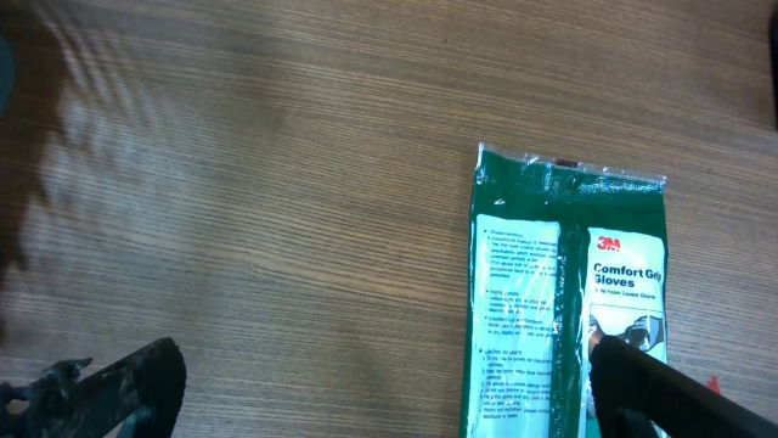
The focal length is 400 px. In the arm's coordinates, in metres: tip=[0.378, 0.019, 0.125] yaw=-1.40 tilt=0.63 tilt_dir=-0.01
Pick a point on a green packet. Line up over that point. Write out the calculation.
Green packet: at (568, 231)
Going straight down, the gripper lands at: (358, 316)
Offset right in the image ≈ 0.128 m
Offset up in the image ≈ 0.051 m
Image right, in the arm's axes = (cos(yaw), sin(yaw)) = (cos(-1.40), sin(-1.40)) = (0.170, -0.985)
Image up, in the arm's axes = (-sin(yaw), cos(yaw)) = (0.985, 0.170)
Move = offset right × image right + offset up × image up = 0.128 × (0.170, -0.985) + 0.051 × (0.985, 0.170) = (0.072, -0.117) m
New position = tip + move = (0.378, 0.019) + (0.072, -0.117) = (0.450, -0.098) m
Distance to move = √(0.072² + (-0.117)²) = 0.137 m
Lined up already (within 0.02 m)? 0.137 ≥ 0.02, so no
